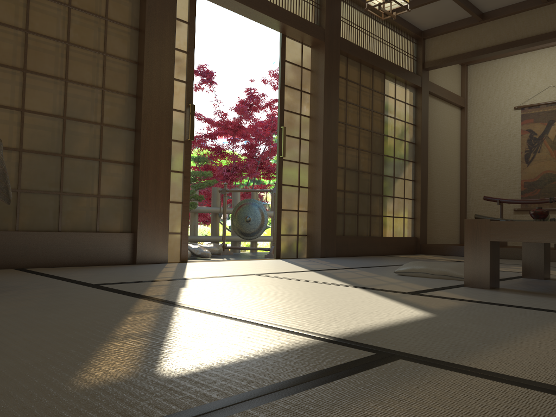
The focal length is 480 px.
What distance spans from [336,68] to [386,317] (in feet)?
13.3

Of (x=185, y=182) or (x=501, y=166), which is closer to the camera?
(x=185, y=182)

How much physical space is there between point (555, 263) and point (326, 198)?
2.48m

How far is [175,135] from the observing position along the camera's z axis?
3907mm

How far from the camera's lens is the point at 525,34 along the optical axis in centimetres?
560

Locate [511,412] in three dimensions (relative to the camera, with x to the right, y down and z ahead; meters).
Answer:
(0.36, 0.31, 0.73)

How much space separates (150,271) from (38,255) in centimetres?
75

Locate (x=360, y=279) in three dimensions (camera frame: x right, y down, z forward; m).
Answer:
(0.47, 0.40, 2.74)

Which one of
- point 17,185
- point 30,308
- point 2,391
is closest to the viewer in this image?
point 2,391

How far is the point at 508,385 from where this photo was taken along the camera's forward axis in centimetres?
86

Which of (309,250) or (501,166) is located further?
(501,166)

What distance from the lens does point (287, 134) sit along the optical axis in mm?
4841

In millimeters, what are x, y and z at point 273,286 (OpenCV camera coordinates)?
(-22, 370, 2288)

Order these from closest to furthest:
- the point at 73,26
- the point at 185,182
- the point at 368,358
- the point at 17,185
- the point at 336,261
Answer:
the point at 368,358 → the point at 17,185 → the point at 73,26 → the point at 185,182 → the point at 336,261

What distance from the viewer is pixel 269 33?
1193 centimetres

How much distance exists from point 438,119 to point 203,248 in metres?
3.82

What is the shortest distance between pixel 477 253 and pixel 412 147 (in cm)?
417

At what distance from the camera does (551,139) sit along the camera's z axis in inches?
259

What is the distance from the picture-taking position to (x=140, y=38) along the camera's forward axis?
354 cm

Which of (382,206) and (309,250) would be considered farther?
(382,206)

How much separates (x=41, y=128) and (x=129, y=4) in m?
1.16

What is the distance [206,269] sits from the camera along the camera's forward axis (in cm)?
313

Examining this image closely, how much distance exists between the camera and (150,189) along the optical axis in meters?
3.51
